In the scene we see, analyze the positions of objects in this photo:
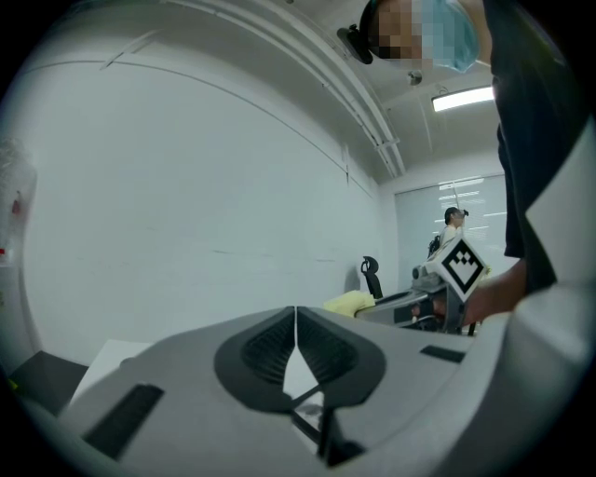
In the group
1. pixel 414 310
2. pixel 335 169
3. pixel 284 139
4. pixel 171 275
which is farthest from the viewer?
pixel 335 169

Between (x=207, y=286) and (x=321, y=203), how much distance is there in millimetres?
1065

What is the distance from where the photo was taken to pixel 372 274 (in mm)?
1247

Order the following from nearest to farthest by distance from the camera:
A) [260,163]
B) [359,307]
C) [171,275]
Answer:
1. [359,307]
2. [171,275]
3. [260,163]

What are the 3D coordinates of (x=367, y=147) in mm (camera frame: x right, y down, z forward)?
(1513, -1979, 2579)

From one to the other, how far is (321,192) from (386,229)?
1.860m

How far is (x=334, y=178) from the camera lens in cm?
144.5

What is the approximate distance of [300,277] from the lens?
0.982 meters

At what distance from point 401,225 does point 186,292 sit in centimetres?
296.1

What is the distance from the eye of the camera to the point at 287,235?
93.9 centimetres

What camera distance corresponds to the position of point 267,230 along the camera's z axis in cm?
84.3

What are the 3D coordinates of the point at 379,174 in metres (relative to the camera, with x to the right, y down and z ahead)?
(1.720, -1.343, 2.584)

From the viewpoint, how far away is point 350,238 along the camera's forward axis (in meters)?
1.544

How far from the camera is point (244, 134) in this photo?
76.9 centimetres

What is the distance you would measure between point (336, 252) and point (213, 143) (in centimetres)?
128.6

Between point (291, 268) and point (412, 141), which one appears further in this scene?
point (412, 141)

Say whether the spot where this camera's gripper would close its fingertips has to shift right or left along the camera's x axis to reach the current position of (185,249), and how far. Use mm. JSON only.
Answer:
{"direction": "left", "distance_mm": 517}

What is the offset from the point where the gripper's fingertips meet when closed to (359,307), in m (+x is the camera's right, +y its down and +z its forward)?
(0.085, 0.052, 0.079)

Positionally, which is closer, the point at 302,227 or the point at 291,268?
the point at 291,268

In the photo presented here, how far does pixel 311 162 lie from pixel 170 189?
1105mm

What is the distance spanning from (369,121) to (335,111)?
2.729 ft

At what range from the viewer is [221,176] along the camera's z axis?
671 millimetres

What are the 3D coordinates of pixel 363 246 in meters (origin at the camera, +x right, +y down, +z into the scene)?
(0.873, 0.112, 1.769)

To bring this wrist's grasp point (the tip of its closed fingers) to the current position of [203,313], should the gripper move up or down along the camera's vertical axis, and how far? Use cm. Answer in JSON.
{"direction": "down", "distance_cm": 30.8}

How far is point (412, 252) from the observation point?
2037 mm

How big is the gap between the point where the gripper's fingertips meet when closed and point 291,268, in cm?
84.6
